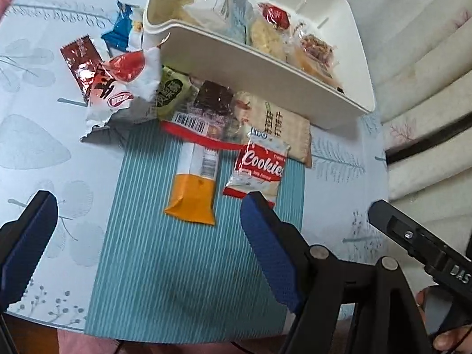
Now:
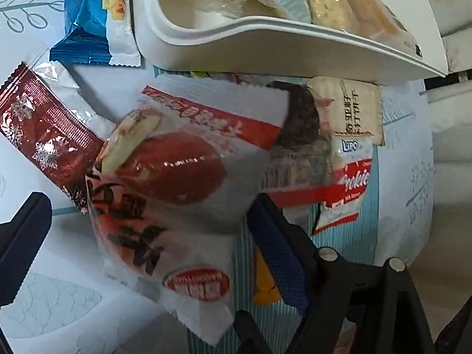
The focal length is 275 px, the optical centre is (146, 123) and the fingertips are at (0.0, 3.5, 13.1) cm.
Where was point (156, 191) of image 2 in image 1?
[120, 71]
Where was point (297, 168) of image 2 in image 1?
[210, 126]
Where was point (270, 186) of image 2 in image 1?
[187, 125]
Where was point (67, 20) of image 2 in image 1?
[114, 26]
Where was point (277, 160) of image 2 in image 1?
[196, 115]
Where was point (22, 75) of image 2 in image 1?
[85, 40]
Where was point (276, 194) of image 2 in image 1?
[190, 132]
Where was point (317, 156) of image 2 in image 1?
[227, 126]
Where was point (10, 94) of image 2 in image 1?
[76, 45]
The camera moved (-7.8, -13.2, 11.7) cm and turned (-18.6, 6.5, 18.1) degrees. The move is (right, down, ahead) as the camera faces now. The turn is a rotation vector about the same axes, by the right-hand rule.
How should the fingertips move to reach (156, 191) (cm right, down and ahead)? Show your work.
Match in image 1: (120, 71)
Lens distortion: small
Without the rotation = (120, 71) rotated by (18.6, -6.5, -18.1) degrees = (51, -14)
Disparity in y = -14 - 191 = -205 px
Pixels from centre = -14 - 123 = -137 px
Depth = (focal length * move down - pixels from centre * move ahead) / disparity = (275 * (-13.2) - (-137) * 11.7) / (-205) = (-3630 - (-1602.9)) / (-205) = -2027.1 / (-205) = 9.9 cm
Right of the camera = (x - centre x) * depth / focal length = (156 - 146) * 9.9 / 275 = 0.4 cm
Down from the camera = (y - centre y) * depth / focal length = (191 - 123) * 9.9 / 275 = 2.4 cm
From the fingertips = (right, down, depth) - fingertips = (0.4, 2.4, 9.9) - (0.0, 3.5, 13.1) = (0.4, -1.1, -3.2) cm
Is that point where the fingertips would close? maybe
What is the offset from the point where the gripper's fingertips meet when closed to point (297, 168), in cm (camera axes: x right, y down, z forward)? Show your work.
Match in image 1: (210, 126)
Lens distortion: significant, but it mostly cancels in the depth
Without the rotation = (210, 126) rotated by (18.6, -6.5, -18.1) degrees = (164, 20)
Disparity in y = 20 - 168 = -148 px
Pixels from centre = 20 - 123 = -103 px
Depth = (focal length * move down - pixels from centre * move ahead) / disparity = (275 * (-13.2) - (-103) * 11.7) / (-148) = (-3630 - (-1205.1)) / (-148) = -2424.9 / (-148) = 16.4 cm
Right of the camera ≈ 10.2 cm
Down from the camera ≈ 3.0 cm
From the fingertips = (right, down, depth) - fingertips = (10.2, 3.0, 16.4) - (0.0, 3.5, 13.1) = (10.2, -0.5, 3.3) cm
Is that point where the fingertips would close? no
